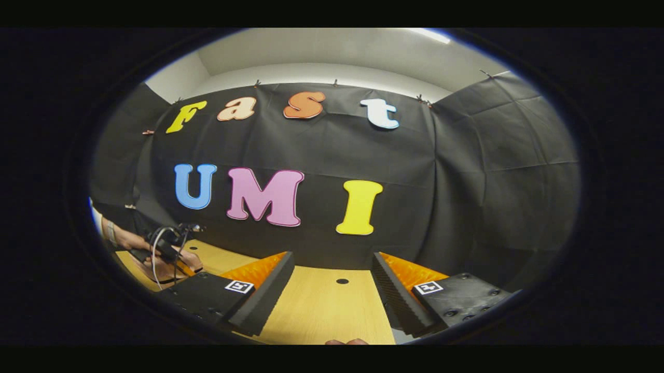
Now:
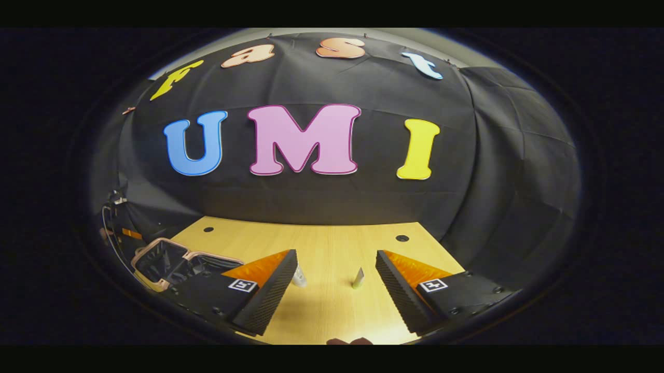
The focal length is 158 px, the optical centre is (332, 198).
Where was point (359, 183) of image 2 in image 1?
[304, 234]
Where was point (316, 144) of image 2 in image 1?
[270, 202]
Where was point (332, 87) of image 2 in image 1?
[287, 153]
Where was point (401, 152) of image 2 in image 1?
[340, 210]
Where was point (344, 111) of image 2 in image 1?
[291, 176]
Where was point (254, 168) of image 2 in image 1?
[229, 213]
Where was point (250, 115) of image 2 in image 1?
[229, 173]
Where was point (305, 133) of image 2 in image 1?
[263, 193]
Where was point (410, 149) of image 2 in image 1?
[349, 209]
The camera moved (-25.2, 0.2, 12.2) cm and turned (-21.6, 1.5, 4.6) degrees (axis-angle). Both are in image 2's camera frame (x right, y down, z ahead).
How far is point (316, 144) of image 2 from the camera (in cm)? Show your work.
In image 1: (270, 202)
Lens distortion: too large to triangulate
Depth by eye ~ 50.0 cm
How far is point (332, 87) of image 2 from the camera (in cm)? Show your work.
In image 1: (287, 153)
Lens distortion: too large to triangulate
Depth by eye ~ 39.8 cm
